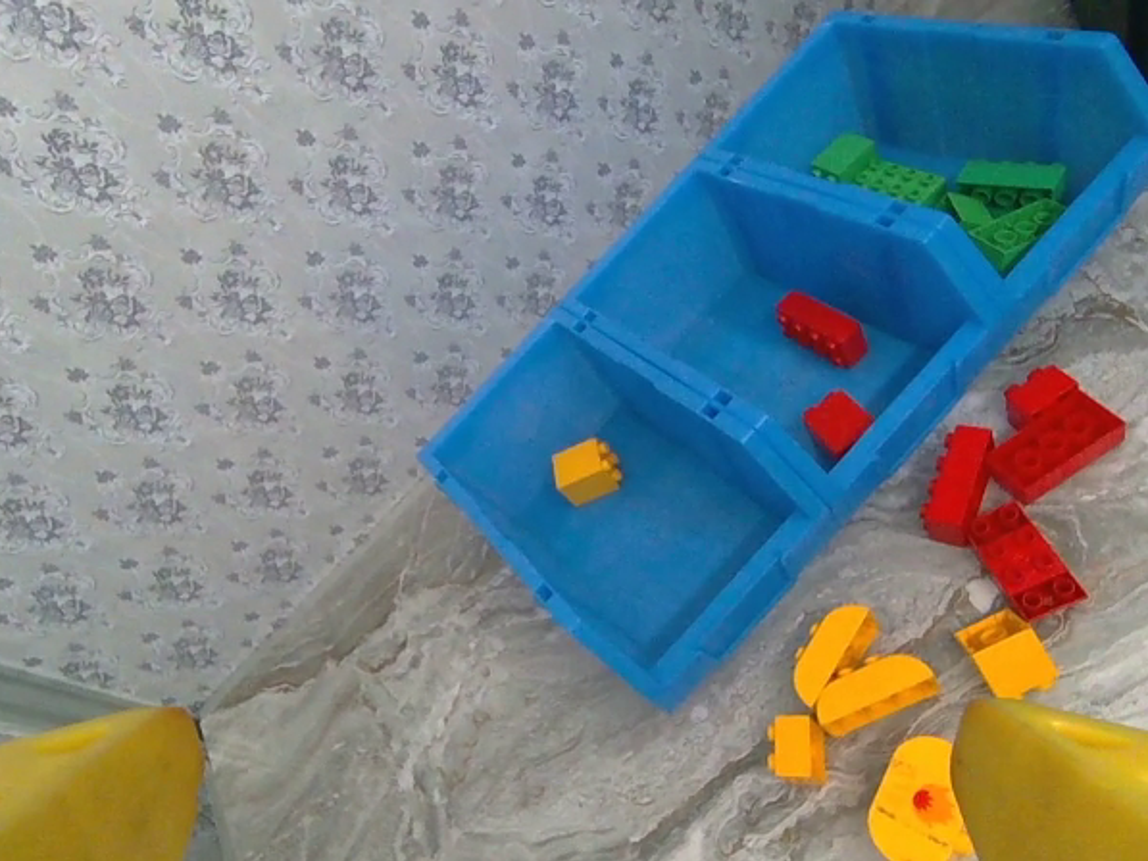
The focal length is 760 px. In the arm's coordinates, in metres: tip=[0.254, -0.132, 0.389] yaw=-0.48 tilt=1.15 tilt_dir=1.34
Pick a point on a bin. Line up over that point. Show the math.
Bin: pixel (704, 664)
Where the gripper would land: below the picture
Error right in the picture ≈ -0.097 m
Error up in the picture ≈ 0.143 m
Picture right, in the arm's axes = (cos(yaw), sin(yaw)) = (cos(-0.48), sin(-0.48)) = (0.887, -0.462)
Picture up, in the arm's axes = (-sin(yaw), cos(yaw)) = (0.462, 0.887)
Move = error right · picture right + error up · picture up = -0.097 · (0.887, -0.462) + 0.143 · (0.462, 0.887) = (-0.020, 0.172) m
New position = tip + move = (0.254, -0.132) + (-0.020, 0.172) = (0.234, 0.040) m
Length of the move = √((-0.020)² + 0.172²) = 0.173 m
Lined up to begin with (within 0.02 m)? 0.173 ≥ 0.02, so no
